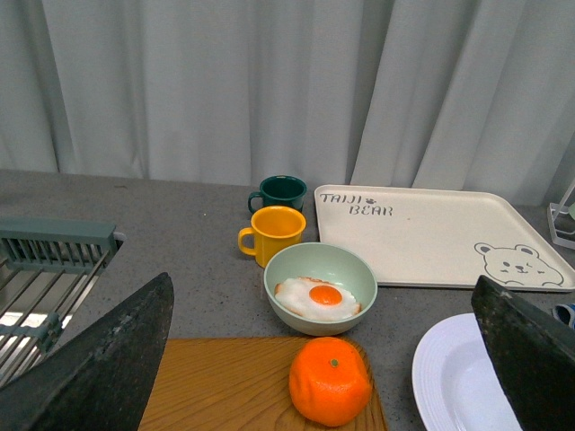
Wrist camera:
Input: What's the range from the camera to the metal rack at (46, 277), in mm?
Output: 570 millimeters.
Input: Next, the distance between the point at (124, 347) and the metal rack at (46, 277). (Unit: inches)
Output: 24.1 inches.
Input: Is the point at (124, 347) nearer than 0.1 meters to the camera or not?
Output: Yes.
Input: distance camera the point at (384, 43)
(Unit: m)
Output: 0.556 meters.
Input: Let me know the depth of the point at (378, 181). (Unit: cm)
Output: 70.5 centimeters.
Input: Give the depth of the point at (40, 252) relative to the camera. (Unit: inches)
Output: 23.5 inches.
